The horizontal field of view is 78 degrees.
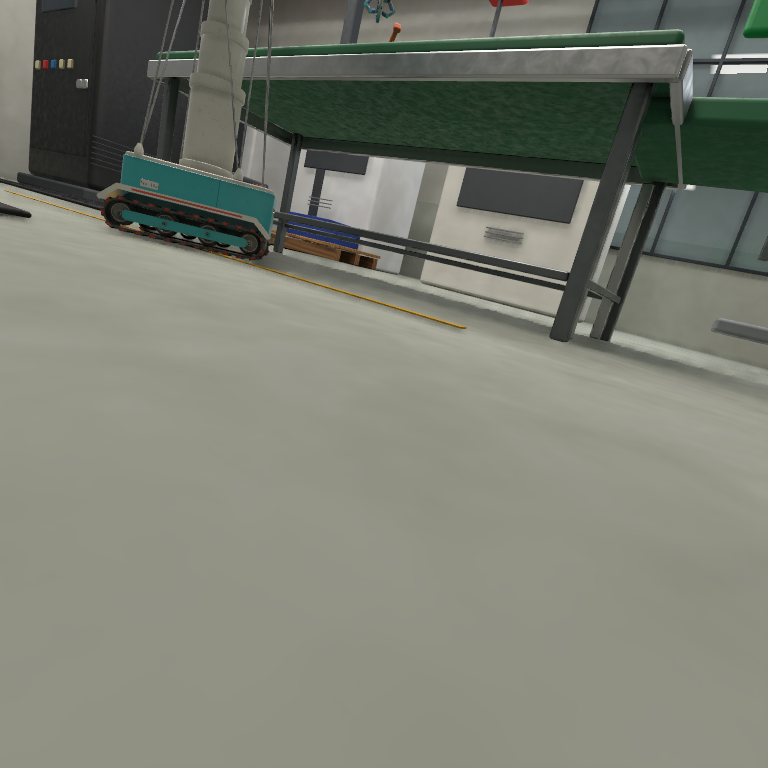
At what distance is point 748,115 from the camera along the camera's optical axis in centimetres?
134.9

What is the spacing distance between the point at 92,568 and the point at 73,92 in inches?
239.28

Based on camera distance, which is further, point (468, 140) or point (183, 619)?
point (468, 140)

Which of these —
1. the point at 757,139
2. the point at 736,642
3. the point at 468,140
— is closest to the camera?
the point at 736,642

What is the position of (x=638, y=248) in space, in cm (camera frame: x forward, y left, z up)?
(211.7, -115.0, 61.2)

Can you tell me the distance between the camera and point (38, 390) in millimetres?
236

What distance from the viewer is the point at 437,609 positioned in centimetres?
15.1

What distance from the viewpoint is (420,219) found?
697.1 centimetres

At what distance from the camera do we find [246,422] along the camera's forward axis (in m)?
0.26

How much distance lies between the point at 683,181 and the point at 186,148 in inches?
77.02

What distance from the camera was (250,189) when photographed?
153.5 cm

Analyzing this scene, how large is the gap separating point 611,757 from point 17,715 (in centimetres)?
13.2

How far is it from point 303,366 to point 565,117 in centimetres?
189.0

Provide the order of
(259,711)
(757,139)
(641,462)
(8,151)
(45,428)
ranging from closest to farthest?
(259,711) < (45,428) < (641,462) < (757,139) < (8,151)

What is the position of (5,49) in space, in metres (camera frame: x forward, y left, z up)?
(6.176, 4.989, 4.409)

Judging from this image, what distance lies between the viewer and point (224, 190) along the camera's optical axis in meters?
1.52

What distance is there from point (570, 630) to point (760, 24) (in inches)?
95.95

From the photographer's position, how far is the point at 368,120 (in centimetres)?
247.6

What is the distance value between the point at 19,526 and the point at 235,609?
2.86 inches

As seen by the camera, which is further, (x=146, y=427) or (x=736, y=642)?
(x=146, y=427)

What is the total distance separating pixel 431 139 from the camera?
2.54 m

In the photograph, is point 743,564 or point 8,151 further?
point 8,151

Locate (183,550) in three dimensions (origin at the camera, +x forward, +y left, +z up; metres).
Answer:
(0.149, 0.064, -0.053)
